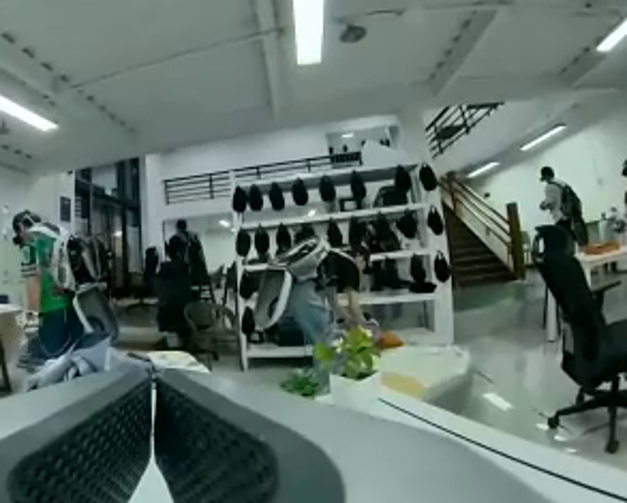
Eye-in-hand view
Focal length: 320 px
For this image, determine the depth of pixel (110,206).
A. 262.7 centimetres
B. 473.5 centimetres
B. 473.5 centimetres
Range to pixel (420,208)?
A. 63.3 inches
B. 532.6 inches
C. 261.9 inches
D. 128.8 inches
D. 128.8 inches
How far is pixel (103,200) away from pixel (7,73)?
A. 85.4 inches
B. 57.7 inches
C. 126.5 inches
C. 126.5 inches
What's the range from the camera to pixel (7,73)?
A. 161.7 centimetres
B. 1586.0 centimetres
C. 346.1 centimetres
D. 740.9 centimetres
A. 161.7 centimetres
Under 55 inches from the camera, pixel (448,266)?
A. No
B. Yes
A. No
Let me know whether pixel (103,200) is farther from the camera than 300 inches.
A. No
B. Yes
A. No
